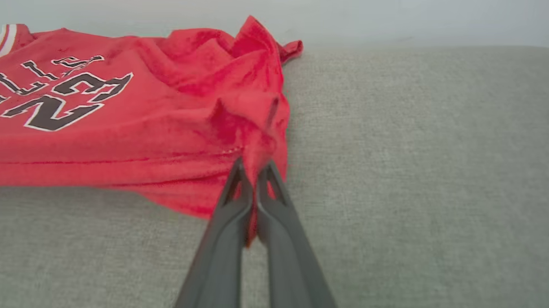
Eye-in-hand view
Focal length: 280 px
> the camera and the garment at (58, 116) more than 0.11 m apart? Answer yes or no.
Yes
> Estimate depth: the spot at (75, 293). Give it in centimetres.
Approximately 13 cm
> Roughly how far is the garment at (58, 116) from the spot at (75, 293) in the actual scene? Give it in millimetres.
Approximately 127 mm
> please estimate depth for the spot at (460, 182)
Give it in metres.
Approximately 0.17 m
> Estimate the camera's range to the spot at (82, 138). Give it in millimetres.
Approximately 151 mm
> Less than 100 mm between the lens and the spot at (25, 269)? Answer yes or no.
No
